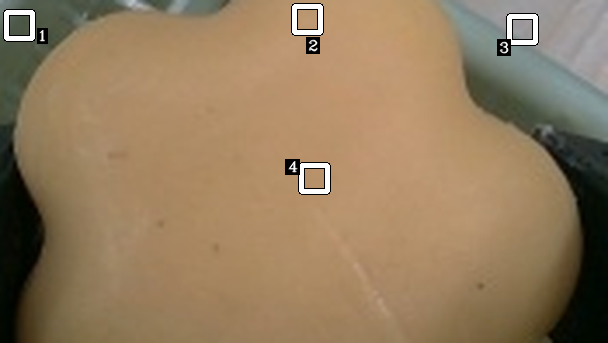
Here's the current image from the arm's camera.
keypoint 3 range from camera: 16 centimetres
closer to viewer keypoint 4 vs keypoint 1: keypoint 4
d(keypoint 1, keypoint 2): 7 centimetres
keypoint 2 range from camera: 8 centimetres
